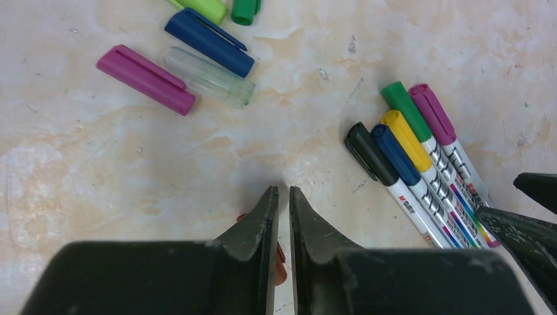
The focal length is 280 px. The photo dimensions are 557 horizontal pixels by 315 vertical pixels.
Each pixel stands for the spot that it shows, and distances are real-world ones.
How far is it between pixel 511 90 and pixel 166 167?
237mm

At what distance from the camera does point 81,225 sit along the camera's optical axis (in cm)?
12.7

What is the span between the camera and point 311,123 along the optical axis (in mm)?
157

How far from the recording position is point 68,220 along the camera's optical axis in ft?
0.411

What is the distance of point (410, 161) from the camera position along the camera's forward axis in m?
0.169

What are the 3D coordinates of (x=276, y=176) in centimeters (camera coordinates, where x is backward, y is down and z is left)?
(-15.3, 1.0, 0.4)

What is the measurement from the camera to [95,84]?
4.93 inches

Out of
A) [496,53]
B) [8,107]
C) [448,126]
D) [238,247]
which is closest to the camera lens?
[238,247]

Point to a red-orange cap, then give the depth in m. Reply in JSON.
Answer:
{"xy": [280, 262], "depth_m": 0.150}

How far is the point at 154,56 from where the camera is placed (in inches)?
5.18

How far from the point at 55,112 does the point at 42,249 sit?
0.060 meters

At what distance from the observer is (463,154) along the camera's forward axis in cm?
17.9

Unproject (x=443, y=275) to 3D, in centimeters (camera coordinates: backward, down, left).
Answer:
(-3.2, 1.3, -1.8)

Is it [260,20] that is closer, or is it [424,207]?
[260,20]

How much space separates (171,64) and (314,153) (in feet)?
0.277

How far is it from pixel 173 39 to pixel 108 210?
0.282 feet

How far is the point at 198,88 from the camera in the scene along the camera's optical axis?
135 millimetres

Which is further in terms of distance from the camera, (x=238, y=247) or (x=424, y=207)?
(x=424, y=207)
